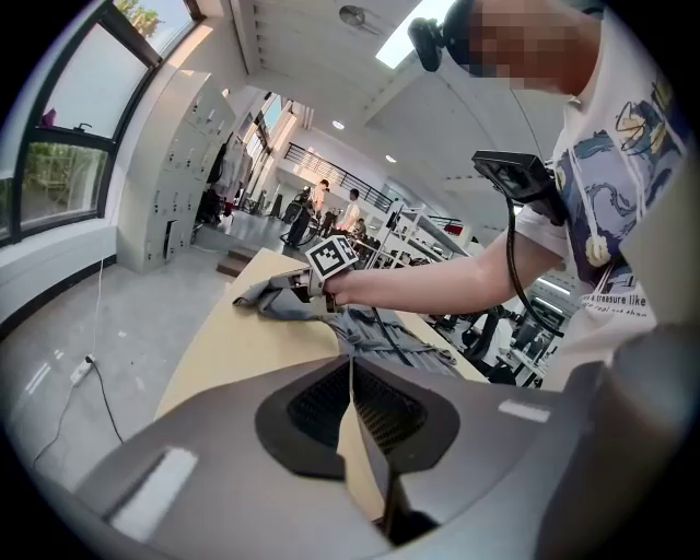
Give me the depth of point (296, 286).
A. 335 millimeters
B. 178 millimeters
A
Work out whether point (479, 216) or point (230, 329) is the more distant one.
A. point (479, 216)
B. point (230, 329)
A
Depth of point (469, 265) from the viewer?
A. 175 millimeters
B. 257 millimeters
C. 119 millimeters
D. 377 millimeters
B
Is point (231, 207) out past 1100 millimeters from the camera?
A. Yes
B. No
A
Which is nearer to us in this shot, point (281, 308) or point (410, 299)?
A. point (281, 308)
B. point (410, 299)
B
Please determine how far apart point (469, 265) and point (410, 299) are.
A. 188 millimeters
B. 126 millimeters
B
